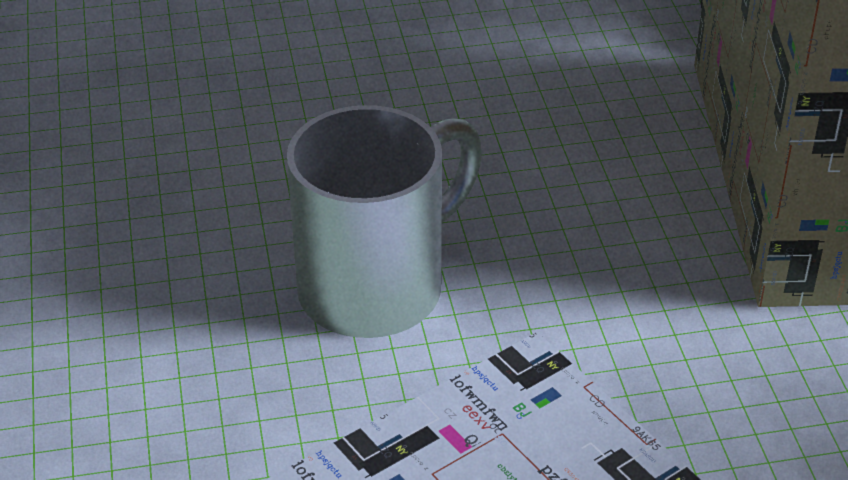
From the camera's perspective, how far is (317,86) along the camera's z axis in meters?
0.88

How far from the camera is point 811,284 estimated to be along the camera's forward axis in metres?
0.74

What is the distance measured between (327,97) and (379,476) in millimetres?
266

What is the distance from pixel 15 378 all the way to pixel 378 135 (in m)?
0.20

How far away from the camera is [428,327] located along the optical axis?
0.74m

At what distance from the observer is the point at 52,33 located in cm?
91.9

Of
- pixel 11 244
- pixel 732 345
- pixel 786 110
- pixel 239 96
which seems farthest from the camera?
pixel 239 96

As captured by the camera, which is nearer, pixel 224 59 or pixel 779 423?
pixel 779 423

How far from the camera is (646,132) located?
2.789ft

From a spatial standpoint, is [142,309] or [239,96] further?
[239,96]

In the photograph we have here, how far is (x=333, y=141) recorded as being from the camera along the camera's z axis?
0.74m

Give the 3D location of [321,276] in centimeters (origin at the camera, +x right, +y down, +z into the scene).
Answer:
(-4.6, 1.6, 72.1)

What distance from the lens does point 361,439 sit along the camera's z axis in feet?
2.27

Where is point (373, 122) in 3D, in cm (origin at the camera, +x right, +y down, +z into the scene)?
(-2.3, -5.4, 73.7)

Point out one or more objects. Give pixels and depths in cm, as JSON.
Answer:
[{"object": "mug", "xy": [377, 240], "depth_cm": 69.9}]

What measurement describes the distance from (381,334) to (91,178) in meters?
0.19

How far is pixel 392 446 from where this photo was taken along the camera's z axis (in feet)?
2.26

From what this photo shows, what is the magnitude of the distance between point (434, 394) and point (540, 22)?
0.967 feet
